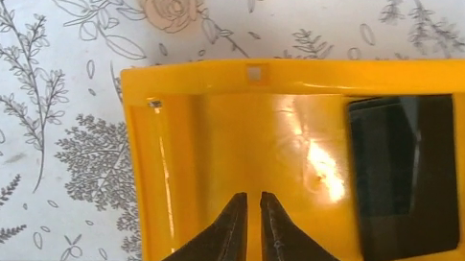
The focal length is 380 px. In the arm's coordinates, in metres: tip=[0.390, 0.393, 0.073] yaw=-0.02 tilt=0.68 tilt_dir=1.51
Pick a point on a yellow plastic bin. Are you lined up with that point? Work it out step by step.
Yellow plastic bin: at (221, 129)
Where the gripper would land, going straight down: (251, 174)
Gap right in the image ≈ -0.014 m
Gap up in the image ≈ 0.024 m
Image right, in the arm's axes = (cos(yaw), sin(yaw)) = (cos(-0.02), sin(-0.02)) = (1.000, -0.020)
Image up, in the arm's axes = (-sin(yaw), cos(yaw)) = (0.020, 1.000)
Move = gap right * image right + gap up * image up = -0.014 * (1.000, -0.020) + 0.024 * (0.020, 1.000) = (-0.014, 0.024) m
Goal = tip + move = (0.390, 0.393) + (-0.014, 0.024) = (0.376, 0.417) m
Length of the move = sqrt((-0.014)^2 + 0.024^2) = 0.028 m
Lined up (within 0.02 m)? 0.028 >= 0.02, so no
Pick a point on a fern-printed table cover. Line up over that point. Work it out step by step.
Fern-printed table cover: at (63, 2)
Where the gripper would land, going straight down: (251, 174)
Gap right in the image ≈ -0.090 m
Gap up in the image ≈ 0.083 m
Image right, in the arm's axes = (cos(yaw), sin(yaw)) = (cos(-0.02), sin(-0.02)) = (1.000, -0.020)
Image up, in the arm's axes = (-sin(yaw), cos(yaw)) = (0.020, 1.000)
Move = gap right * image right + gap up * image up = -0.090 * (1.000, -0.020) + 0.083 * (0.020, 1.000) = (-0.088, 0.085) m
Goal = tip + move = (0.390, 0.393) + (-0.088, 0.085) = (0.302, 0.478) m
Length of the move = sqrt((-0.088)^2 + 0.085^2) = 0.122 m
Lined up already (within 0.02 m)? 0.122 >= 0.02, so no
